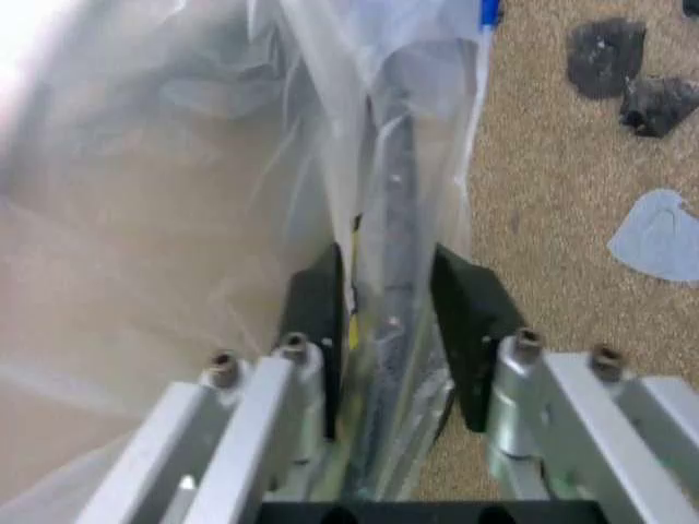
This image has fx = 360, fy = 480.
range to the surface at (433, 469) - 0.31 m
Distance (the surface at (642, 146), the surface at (689, 230)) - 0.06 m
the surface at (667, 74) z distance from camera - 0.29 m
the surface at (590, 128) depth (from camera) - 0.31 m
estimated depth of the surface at (689, 230) - 0.27 m
the surface at (642, 146) range from camera - 0.29 m
